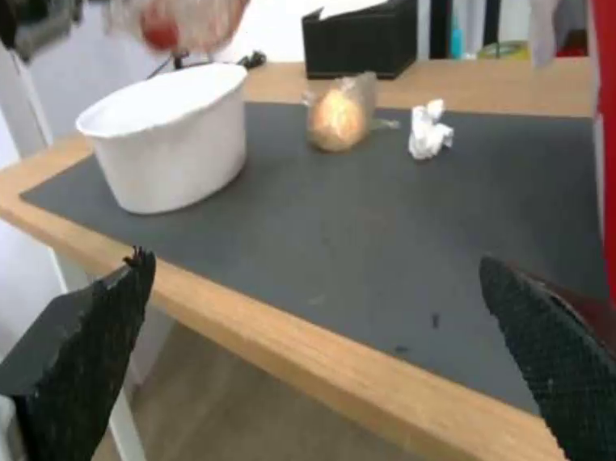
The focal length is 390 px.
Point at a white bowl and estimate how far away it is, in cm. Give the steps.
Location: (166, 135)
Opposite edges: (102, 167), (243, 113)
Apparent span = √((243 - 102)² + (167 - 113)²) = 151 px
Actual span ≈ 18.6 cm
Depth = focal length × actual span / apparent span = 390 × 18.6 / 151 = 48.0 cm
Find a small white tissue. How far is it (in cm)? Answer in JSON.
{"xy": [430, 135], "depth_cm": 47.5}
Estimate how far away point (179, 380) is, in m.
1.456
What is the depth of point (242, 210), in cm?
47.3
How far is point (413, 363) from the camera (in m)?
0.278
